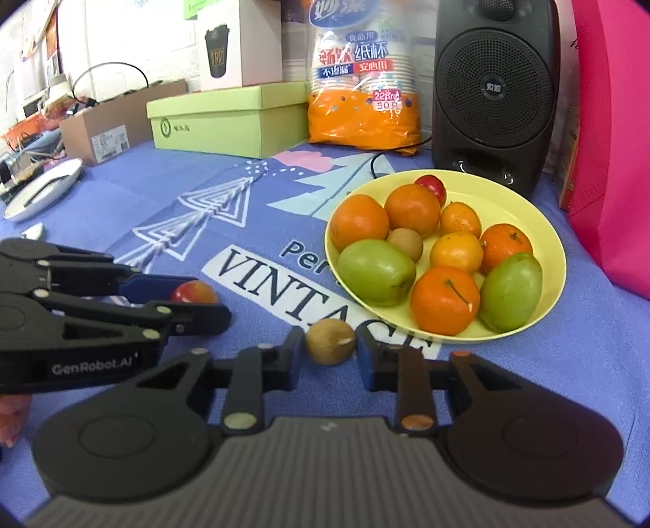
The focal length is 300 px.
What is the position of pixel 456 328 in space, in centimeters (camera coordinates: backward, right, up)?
(-15.2, 7.1, -3.7)

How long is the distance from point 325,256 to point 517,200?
0.592 ft

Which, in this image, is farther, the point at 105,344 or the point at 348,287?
the point at 348,287

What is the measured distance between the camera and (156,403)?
0.183ft

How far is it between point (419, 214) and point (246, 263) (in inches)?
5.18

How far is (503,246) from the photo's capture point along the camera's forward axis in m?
0.173

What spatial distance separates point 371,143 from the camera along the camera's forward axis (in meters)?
0.347

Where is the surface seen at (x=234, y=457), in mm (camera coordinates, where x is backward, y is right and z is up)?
(-45, -17, -36)

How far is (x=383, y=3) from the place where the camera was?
0.881 ft

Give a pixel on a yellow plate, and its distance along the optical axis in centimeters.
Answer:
(544, 228), 20.2 centimeters

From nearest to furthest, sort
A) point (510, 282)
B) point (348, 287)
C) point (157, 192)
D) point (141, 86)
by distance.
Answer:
point (510, 282), point (348, 287), point (157, 192), point (141, 86)

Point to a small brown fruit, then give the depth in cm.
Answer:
[330,341], 12.7 cm

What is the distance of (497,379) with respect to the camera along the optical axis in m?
0.071

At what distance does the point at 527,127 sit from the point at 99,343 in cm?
34.1

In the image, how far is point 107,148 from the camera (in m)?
0.466

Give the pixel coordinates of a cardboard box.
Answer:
(118,122)

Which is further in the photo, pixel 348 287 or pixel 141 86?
pixel 141 86

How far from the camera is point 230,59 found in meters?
0.353

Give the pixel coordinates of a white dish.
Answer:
[45, 189]

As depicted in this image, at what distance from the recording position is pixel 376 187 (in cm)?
26.2

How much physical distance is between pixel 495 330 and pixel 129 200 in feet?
1.302
